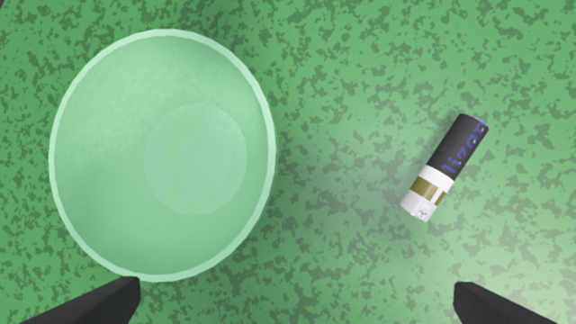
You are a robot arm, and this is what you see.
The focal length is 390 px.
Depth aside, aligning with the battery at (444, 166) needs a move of 64 millimeters right and 36 millimeters up.
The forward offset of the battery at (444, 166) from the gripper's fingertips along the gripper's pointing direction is 43 millimeters.
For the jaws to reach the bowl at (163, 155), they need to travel 73 millimeters left, 35 millimeters up and 84 millimeters forward.
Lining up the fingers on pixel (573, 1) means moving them 124 millimeters right and 109 millimeters up.
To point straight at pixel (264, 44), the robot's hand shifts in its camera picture up.
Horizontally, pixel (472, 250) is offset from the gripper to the right.
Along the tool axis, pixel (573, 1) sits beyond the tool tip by 61 millimeters.
